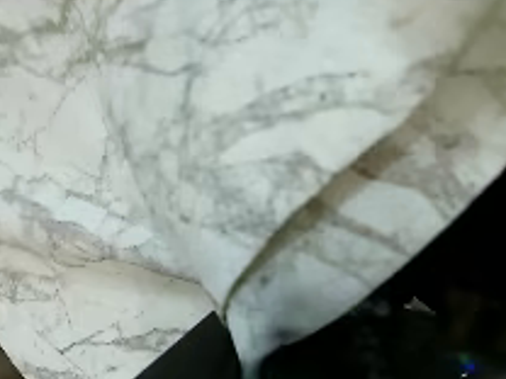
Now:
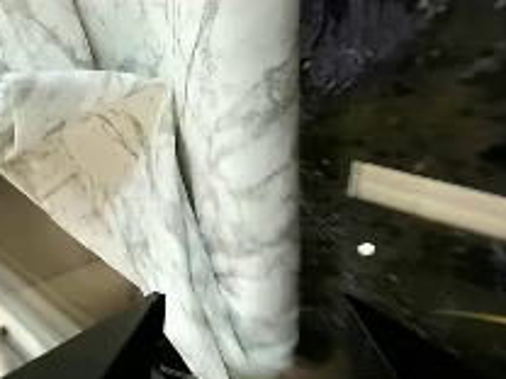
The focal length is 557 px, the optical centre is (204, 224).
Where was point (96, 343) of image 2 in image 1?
on the gripper
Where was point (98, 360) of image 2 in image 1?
on the gripper
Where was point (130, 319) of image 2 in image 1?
on the gripper
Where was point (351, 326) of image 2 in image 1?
on the gripper
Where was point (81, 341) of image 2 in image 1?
on the gripper
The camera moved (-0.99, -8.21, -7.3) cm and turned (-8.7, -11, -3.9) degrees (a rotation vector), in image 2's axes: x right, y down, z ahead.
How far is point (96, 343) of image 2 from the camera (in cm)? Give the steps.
Same point in image 1: it moves with the camera, so can't triangulate
Estimated depth ~ 12.6 cm
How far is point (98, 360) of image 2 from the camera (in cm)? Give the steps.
Same point in image 1: it moves with the camera, so can't triangulate
Estimated depth ~ 11.8 cm
